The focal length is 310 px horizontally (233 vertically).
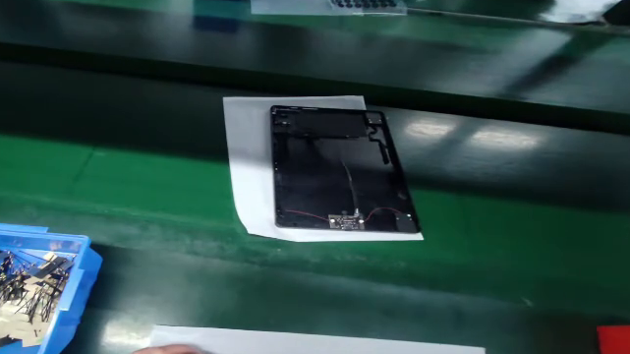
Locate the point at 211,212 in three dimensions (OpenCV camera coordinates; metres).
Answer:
(-0.108, 0.049, 0.315)

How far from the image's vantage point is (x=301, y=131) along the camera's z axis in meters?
0.45

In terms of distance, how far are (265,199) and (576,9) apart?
855 mm

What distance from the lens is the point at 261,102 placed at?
0.46 meters

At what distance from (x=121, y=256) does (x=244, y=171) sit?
0.19 metres

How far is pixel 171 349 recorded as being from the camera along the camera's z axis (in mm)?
188

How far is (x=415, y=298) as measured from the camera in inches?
12.71

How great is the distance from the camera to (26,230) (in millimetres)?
185

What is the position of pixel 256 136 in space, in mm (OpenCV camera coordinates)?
(-77, -70, 415)

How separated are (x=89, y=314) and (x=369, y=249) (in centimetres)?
28.7

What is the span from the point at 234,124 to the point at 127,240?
24.4 centimetres

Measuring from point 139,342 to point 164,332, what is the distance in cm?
2.4

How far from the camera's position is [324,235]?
34.0 centimetres

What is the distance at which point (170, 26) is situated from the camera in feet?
2.16

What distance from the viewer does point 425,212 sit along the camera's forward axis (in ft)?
1.33

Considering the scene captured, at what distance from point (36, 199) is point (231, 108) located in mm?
290

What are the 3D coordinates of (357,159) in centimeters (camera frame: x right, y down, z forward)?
(4.7, -2.8, 43.7)

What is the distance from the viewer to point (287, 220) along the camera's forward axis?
1.124 ft
